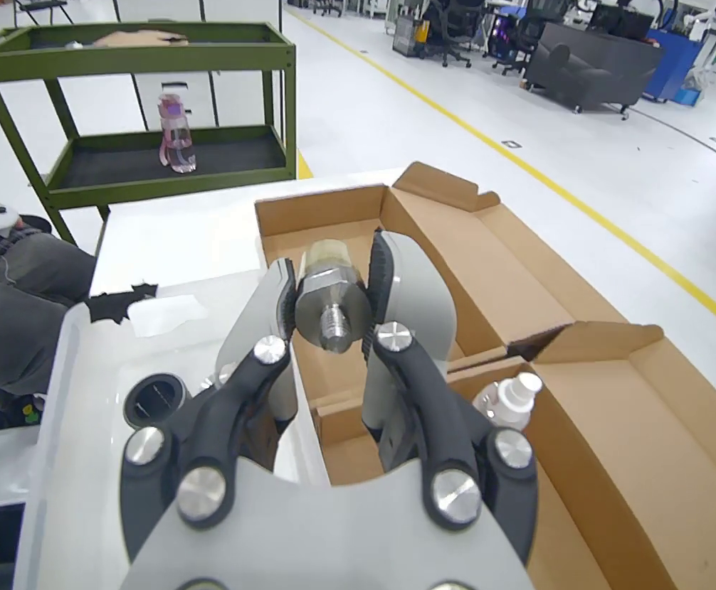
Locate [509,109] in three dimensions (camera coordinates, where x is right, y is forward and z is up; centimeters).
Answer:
(135.6, 288.0, 164.9)

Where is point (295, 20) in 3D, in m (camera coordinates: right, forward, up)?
(-0.971, 4.709, 4.220)

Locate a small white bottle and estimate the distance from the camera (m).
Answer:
[508,398], 0.263 m

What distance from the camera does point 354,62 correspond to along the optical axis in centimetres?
340.9

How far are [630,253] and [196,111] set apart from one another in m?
2.382

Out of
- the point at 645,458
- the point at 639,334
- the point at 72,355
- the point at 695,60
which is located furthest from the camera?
the point at 695,60

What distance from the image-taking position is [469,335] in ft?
1.344

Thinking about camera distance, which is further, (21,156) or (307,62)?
(307,62)

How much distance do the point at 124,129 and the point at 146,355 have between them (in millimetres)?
2319

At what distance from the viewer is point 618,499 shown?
0.908 feet

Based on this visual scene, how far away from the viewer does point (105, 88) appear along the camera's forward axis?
7.884 ft

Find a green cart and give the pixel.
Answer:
(115, 52)

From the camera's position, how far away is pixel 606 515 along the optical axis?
28.7 cm

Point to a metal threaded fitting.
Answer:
(329, 310)

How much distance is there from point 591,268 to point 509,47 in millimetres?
3730

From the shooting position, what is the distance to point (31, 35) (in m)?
0.753

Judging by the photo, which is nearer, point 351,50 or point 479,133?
point 479,133

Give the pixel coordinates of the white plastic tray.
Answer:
[52, 395]

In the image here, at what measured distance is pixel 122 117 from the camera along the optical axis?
208.6 centimetres

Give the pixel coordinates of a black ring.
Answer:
(154, 395)

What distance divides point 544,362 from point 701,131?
4812 millimetres

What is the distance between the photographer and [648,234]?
1.724 metres
